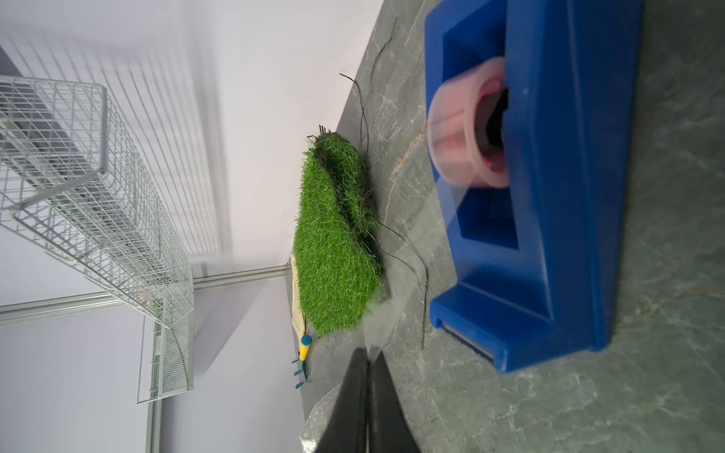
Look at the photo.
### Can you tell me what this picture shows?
It shows a gripper's dark fingers over a grey marble-look surface holding a blue tape dispenser and a piece of artificial grass, with a white wire rack nearby.

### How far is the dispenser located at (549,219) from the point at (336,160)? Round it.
26 centimeters.

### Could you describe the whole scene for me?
A camera on a gripper looks across a grey, veined surface that appears tilted in the frame. A blue dispenser with a roll of tape sits on it, near a bright green patch of artificial grass with loose dark strands around it. White walls and a white wire rack are in the background, and a small yellow and blue item lies beyond the grass.

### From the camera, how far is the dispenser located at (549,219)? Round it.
9 centimeters.

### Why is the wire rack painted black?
The wire rack is actually white, not black.

